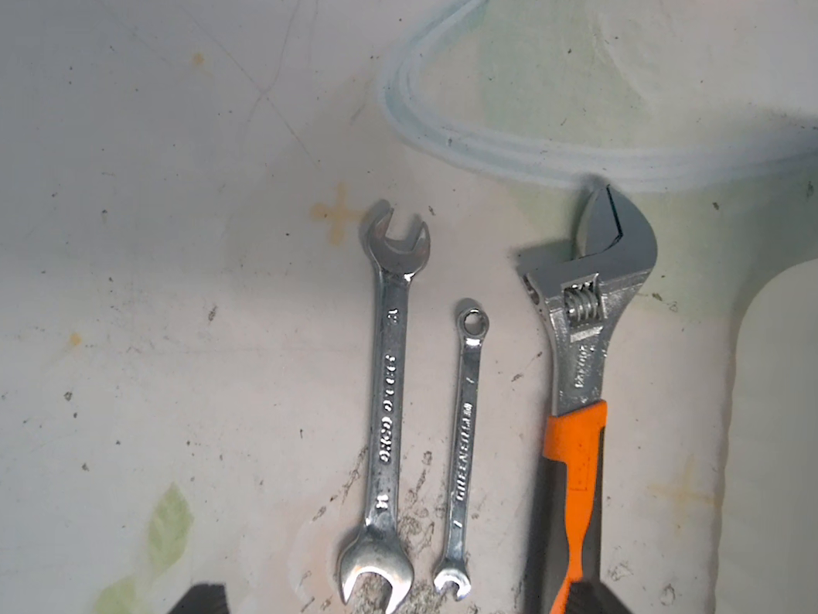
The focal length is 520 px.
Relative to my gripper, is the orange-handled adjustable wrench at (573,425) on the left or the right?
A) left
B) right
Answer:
B
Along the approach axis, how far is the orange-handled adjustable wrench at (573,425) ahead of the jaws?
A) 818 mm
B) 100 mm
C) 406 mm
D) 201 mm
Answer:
B
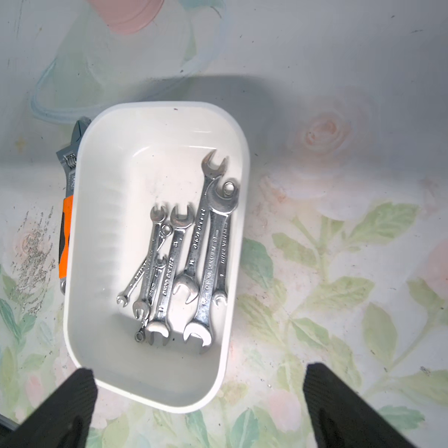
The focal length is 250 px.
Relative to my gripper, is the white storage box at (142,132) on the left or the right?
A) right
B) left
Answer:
B
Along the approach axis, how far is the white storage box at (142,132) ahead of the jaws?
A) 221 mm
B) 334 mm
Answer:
A
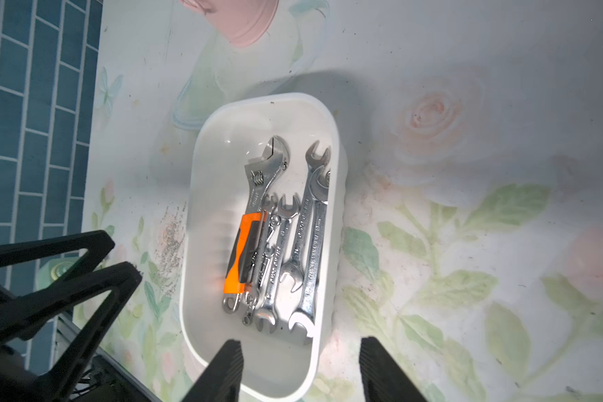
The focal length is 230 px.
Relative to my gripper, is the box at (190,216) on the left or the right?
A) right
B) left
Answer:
B
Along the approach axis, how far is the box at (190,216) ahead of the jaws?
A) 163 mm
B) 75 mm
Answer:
A
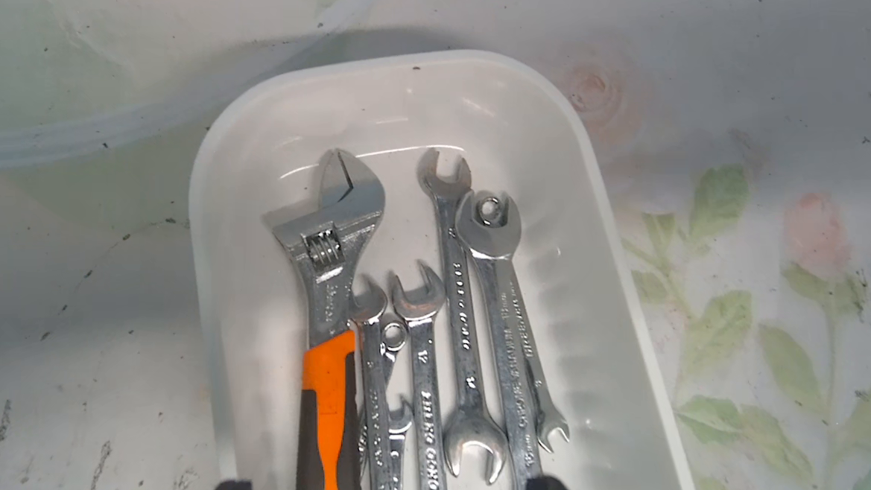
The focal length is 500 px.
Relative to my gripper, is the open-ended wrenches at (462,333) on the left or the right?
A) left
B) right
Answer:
B
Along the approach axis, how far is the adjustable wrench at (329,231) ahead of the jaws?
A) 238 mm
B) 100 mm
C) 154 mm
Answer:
C
